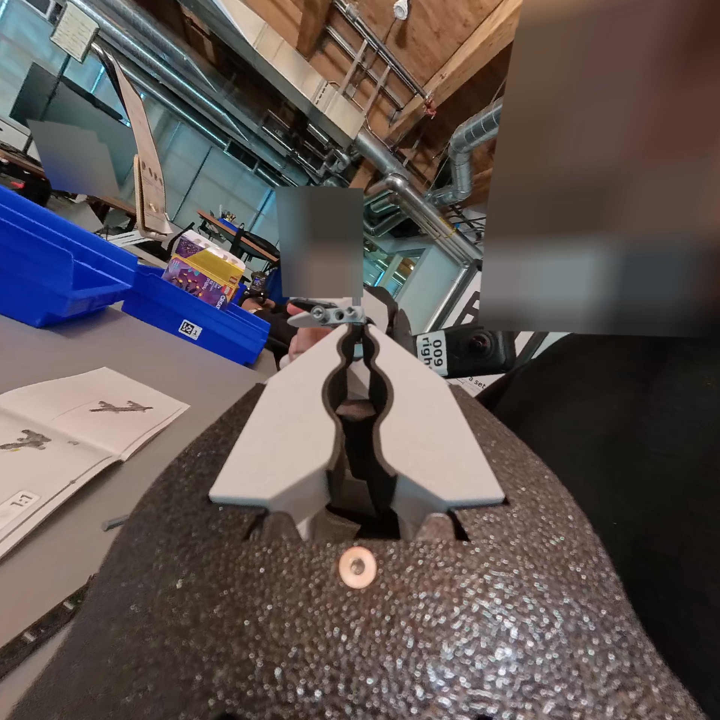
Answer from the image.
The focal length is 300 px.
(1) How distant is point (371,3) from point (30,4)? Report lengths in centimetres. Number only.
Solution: 483.2
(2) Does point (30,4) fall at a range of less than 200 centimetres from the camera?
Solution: No.
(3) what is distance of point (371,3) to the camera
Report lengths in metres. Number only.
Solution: 2.690
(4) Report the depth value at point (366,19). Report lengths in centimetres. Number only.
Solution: 284.7
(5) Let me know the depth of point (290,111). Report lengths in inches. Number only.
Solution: 174.7
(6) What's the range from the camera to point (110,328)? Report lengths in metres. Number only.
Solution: 0.458
